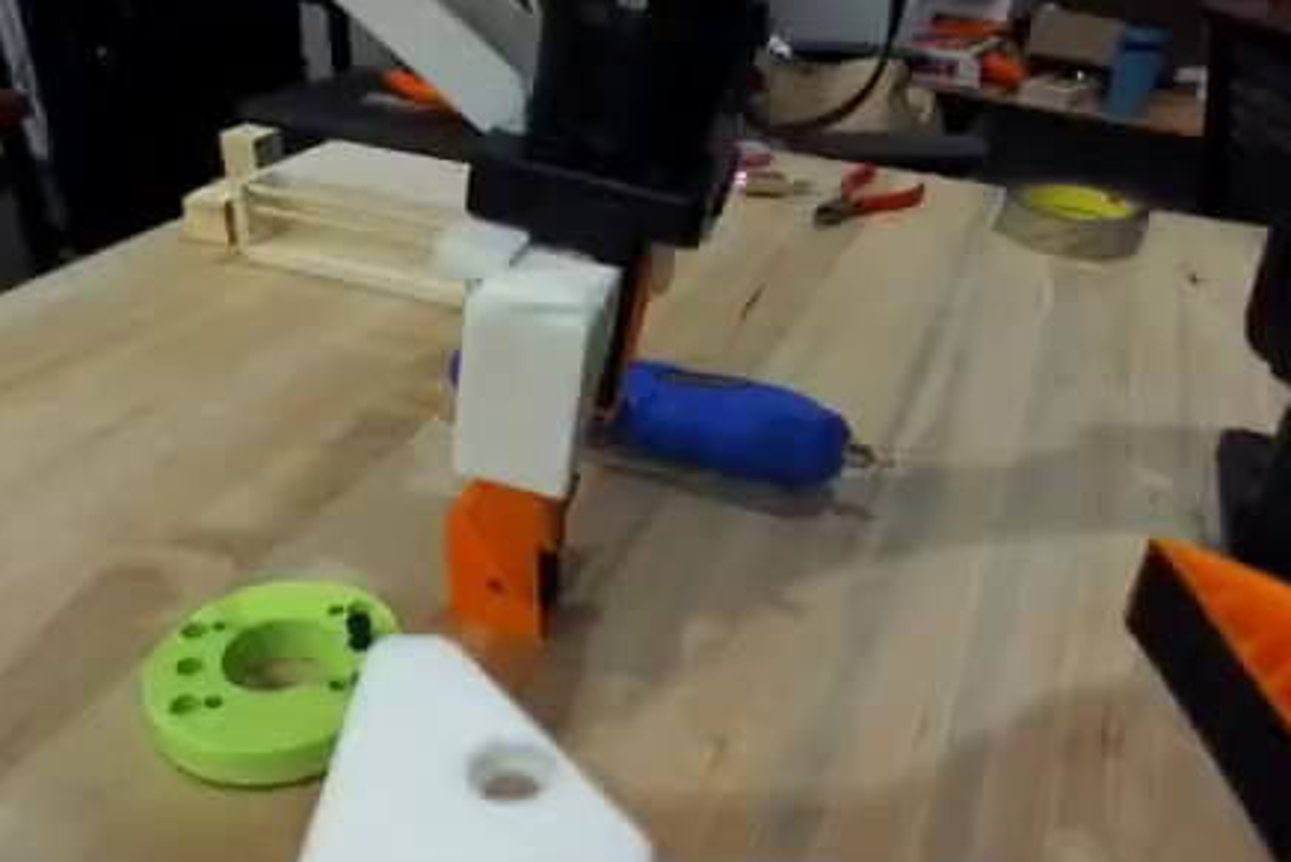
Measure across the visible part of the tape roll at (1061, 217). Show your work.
Real size: about 10.0 cm
Edges: (1003, 213), (1144, 229)
Size in the image = sqrt((1144 - 1003)^2 + (229 - 213)^2) = 142 px
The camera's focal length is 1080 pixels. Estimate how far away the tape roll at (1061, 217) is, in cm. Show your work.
Depth = focal length * real size / size in the image = 1080 * 10.0 / 142 = 76.1 cm
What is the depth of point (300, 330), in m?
0.640
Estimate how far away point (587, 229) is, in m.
0.287
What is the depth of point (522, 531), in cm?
39.6
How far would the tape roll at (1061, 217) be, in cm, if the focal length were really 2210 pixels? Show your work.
Depth = focal length * real size / size in the image = 2210 * 10.0 / 142 = 155.6 cm
